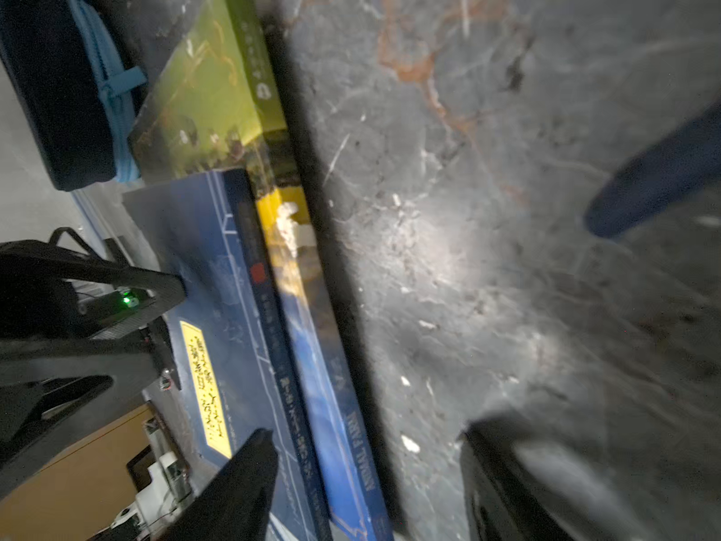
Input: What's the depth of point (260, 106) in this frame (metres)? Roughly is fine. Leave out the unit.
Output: 0.09
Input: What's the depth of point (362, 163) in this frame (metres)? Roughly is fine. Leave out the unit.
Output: 0.09
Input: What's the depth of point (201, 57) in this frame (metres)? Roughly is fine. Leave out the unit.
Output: 0.11
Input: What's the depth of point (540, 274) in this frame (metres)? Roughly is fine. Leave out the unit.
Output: 0.06
